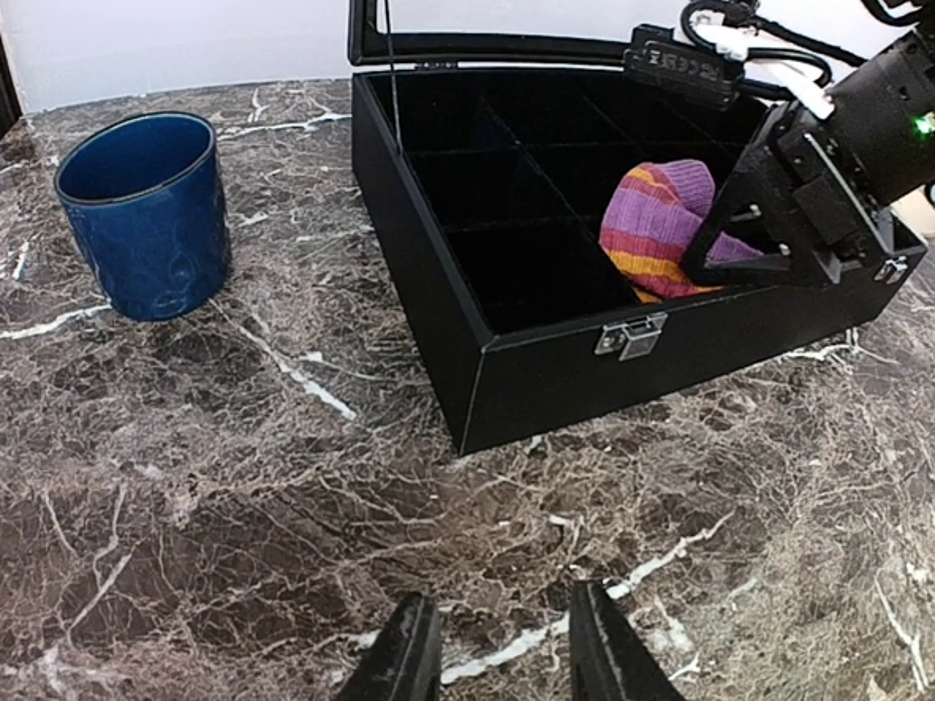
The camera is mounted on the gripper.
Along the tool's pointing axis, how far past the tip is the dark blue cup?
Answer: Looks like 8.2 in.
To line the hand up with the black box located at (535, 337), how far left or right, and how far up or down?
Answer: You'd go 0.5 in to the right and 0.2 in up.
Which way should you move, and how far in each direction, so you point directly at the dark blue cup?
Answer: Move 8.4 in to the left and 2.3 in up to align with the dark blue cup.
